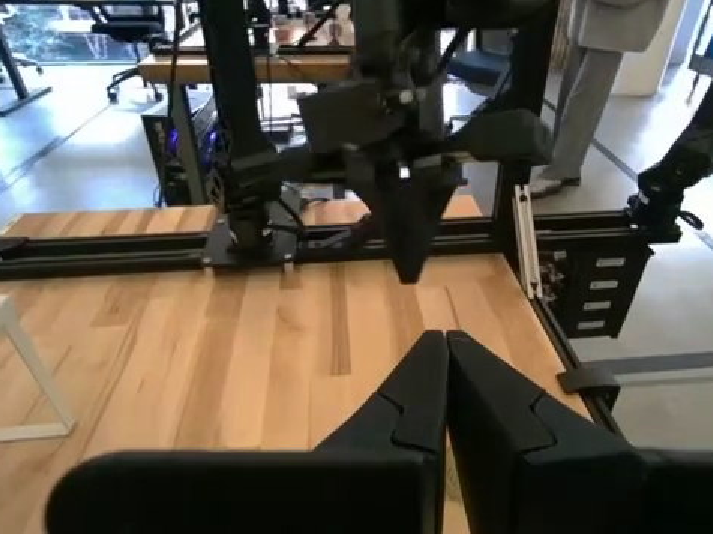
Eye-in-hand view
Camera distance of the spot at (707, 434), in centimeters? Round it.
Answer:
144
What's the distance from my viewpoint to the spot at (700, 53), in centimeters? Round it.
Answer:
443
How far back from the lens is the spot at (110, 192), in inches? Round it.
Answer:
118
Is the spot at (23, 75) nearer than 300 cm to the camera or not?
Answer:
Nope.
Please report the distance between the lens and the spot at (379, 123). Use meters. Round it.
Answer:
0.29
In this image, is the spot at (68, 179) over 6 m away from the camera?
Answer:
Nope.
